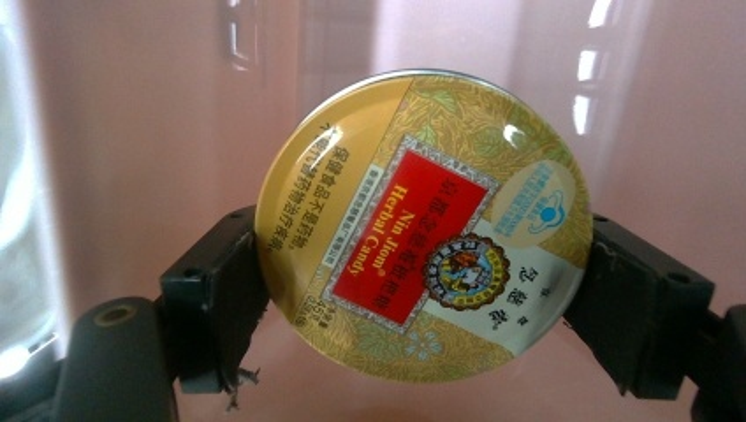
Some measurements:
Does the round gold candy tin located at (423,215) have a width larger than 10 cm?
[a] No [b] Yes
a

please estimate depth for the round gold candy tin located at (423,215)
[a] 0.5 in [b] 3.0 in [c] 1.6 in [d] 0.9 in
b

